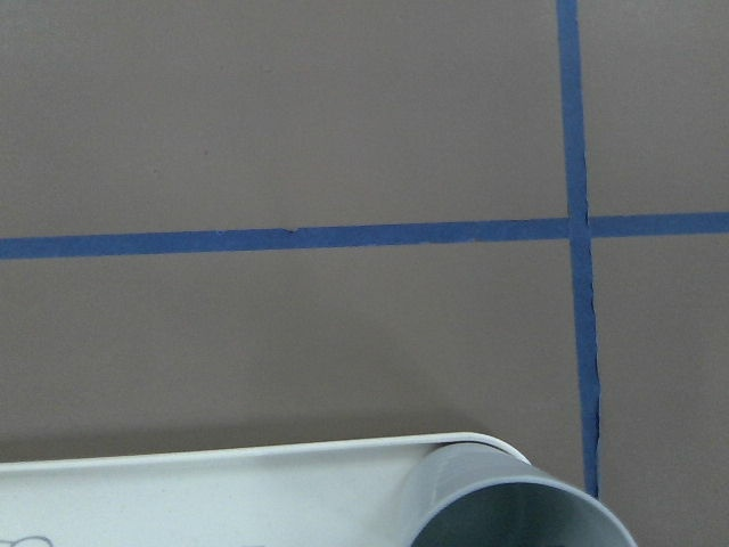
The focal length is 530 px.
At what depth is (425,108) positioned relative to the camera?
25.2 cm

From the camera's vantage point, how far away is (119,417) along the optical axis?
0.243 meters

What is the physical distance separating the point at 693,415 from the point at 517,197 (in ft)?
0.423

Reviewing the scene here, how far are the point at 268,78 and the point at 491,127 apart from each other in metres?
0.109

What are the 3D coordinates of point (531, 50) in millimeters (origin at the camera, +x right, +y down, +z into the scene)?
(80, -108, 254)

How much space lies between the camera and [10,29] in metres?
0.254

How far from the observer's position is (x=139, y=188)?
0.818 feet

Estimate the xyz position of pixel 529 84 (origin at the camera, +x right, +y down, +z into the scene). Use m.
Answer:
(0.078, -0.091, 0.253)

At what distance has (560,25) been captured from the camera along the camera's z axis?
254mm

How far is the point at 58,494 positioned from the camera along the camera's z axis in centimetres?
23.9

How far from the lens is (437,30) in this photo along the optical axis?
254mm

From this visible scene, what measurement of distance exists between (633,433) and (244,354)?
18.3 cm

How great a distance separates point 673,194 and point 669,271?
0.121 feet

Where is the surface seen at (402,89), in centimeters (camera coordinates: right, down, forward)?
(1.8, -8.9, 25.2)

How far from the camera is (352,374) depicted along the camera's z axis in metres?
0.244

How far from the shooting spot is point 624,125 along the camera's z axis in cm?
25.1

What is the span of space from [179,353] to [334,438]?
81mm

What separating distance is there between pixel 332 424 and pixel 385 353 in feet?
0.132
